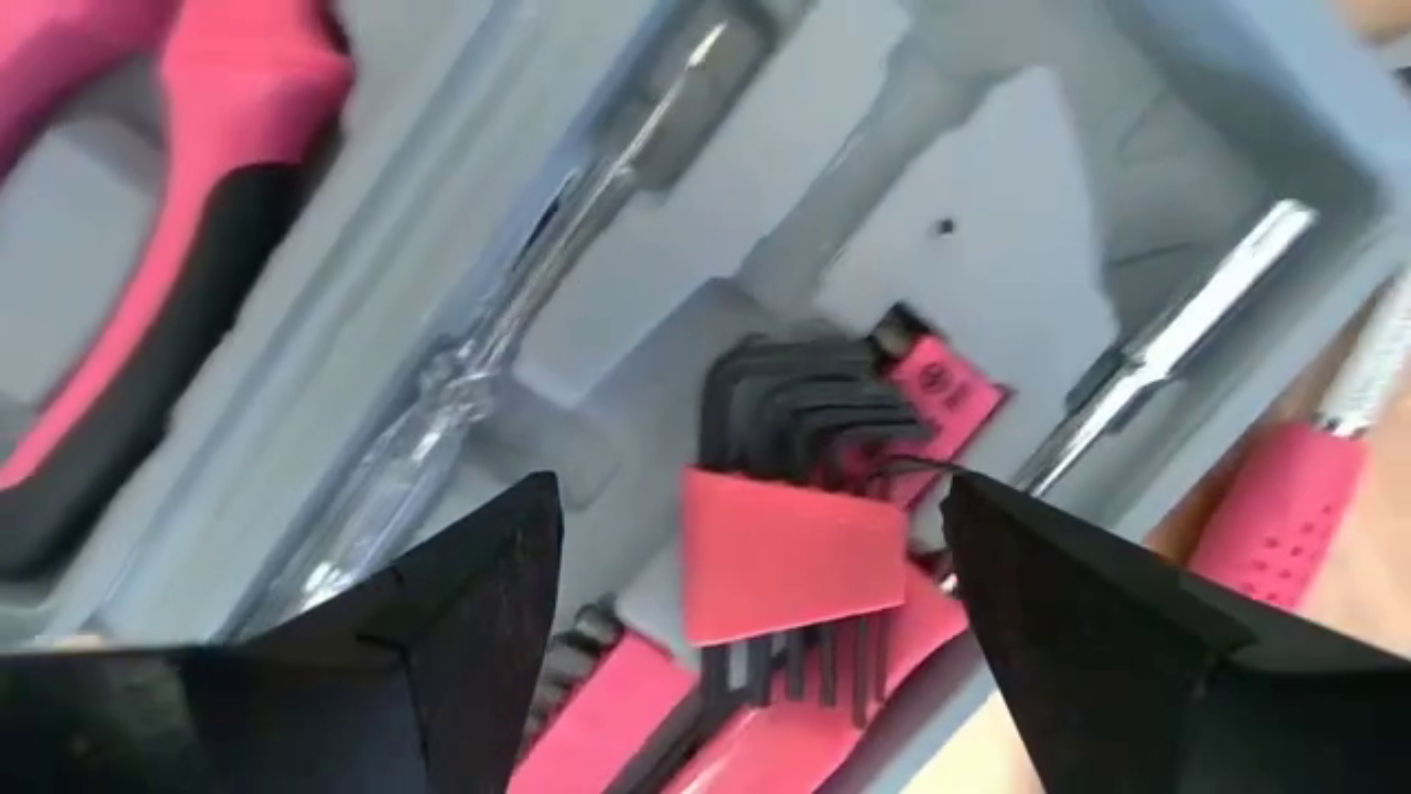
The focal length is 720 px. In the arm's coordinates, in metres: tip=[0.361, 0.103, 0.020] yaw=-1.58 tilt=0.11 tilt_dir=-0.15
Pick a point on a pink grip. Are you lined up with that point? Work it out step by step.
Pink grip: at (1301, 519)
Where the gripper would land: (767, 497)
Offset right in the image ~ 0.113 m
Offset up in the image ~ -0.016 m
Image right, in the arm's axes = (cos(yaw), sin(yaw)) = (cos(-1.58), sin(-1.58)) = (-0.009, -1.000)
Image up, in the arm's axes = (-sin(yaw), cos(yaw)) = (1.000, -0.009)
Move = offset right * image right + offset up * image up = 0.113 * (-0.009, -1.000) + (-0.016) * (1.000, -0.009) = (-0.017, -0.113) m
New position = tip + move = (0.361, 0.103) + (-0.017, -0.113) = (0.344, -0.010) m
Length of the move = sqrt((-0.017)**2 + (-0.113)**2) = 0.114 m
Lined up (within 0.02 m)? 0.114 >= 0.02, so no
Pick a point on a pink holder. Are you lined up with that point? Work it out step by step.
Pink holder: at (827, 530)
Where the gripper would land: (767, 497)
Offset right in the image ~ 0.010 m
Offset up in the image ~ -0.006 m
Image right, in the arm's axes = (cos(yaw), sin(yaw)) = (cos(-1.58), sin(-1.58)) = (-0.009, -1.000)
Image up, in the arm's axes = (-sin(yaw), cos(yaw)) = (1.000, -0.009)
Move = offset right * image right + offset up * image up = 0.010 * (-0.009, -1.000) + (-0.006) * (1.000, -0.009) = (-0.006, -0.010) m
New position = tip + move = (0.361, 0.103) + (-0.006, -0.010) = (0.355, 0.093) m
Length of the move = sqrt((-0.006)**2 + (-0.010)**2) = 0.012 m
Lined up (within 0.02 m)? 0.012 < 0.02, so yes
